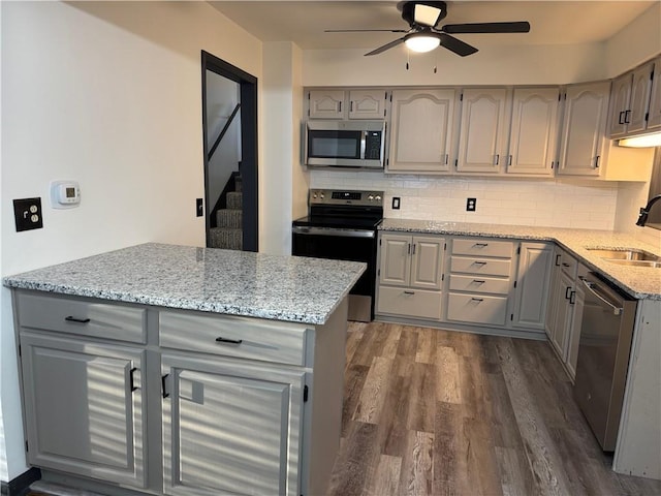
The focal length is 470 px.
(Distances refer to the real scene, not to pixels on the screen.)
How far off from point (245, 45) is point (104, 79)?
5.52ft

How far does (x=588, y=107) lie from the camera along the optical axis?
3736mm

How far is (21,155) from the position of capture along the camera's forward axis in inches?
71.6

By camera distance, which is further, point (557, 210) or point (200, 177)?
point (557, 210)

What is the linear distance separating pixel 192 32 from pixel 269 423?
7.96ft

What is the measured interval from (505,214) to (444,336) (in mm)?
1313

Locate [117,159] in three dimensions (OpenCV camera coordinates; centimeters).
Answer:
(-107, -44, 235)

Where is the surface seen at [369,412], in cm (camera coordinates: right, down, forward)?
(22, 93, 264)

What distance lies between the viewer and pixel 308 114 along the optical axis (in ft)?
14.2

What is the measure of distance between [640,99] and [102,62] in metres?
3.23

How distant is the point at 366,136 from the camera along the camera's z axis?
165 inches

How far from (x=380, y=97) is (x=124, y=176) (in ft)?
8.32

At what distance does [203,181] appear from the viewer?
10.3 ft

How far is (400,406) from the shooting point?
272 cm

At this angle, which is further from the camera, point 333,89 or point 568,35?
point 333,89

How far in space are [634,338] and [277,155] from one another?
3.00 meters

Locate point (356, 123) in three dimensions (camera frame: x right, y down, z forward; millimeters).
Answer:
(238, -1125, 4215)

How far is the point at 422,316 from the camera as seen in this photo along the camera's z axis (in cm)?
408

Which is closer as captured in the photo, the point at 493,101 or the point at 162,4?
the point at 162,4

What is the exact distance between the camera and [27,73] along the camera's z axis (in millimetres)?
1816

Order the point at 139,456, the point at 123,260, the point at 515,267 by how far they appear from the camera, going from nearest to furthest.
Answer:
the point at 139,456 < the point at 123,260 < the point at 515,267

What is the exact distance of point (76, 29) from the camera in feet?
6.68

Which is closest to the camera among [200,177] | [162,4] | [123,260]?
[123,260]
